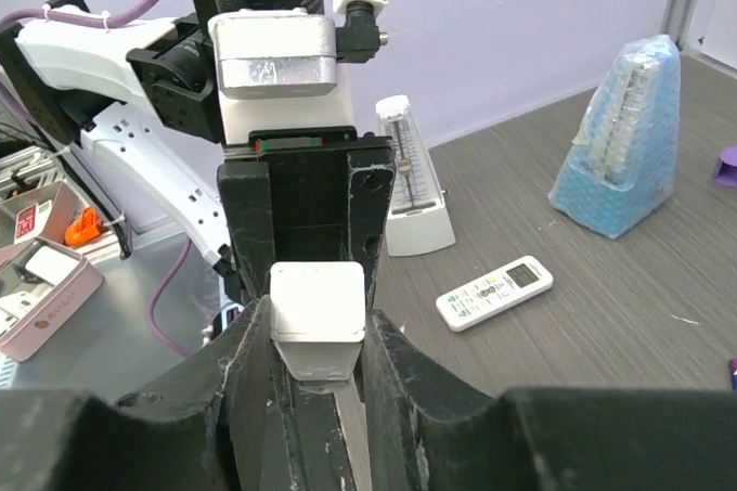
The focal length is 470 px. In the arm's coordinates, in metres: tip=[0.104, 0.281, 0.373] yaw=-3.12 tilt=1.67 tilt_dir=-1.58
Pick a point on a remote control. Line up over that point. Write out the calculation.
Remote control: at (515, 282)
Where the gripper would land: (318, 314)
Offset right in the picture ≈ 0.135 m
Offset up in the picture ≈ 0.273 m
Picture right, in the arm's axes = (cos(yaw), sin(yaw)) = (cos(-3.12), sin(-3.12)) = (-1.000, -0.022)
Picture up, in the arm's axes = (-sin(yaw), cos(yaw)) = (0.022, -1.000)
Move = offset right * picture right + offset up * picture up = 0.135 * (-1.000, -0.022) + 0.273 * (0.022, -1.000) = (-0.129, -0.276) m
Target = tip + move = (0.104, 0.281) + (-0.129, -0.276) = (-0.025, 0.005) m
Distance to move = sqrt((-0.129)^2 + (-0.276)^2) = 0.305 m
Lined up before the move (within 0.02 m)? 0.305 >= 0.02, so no
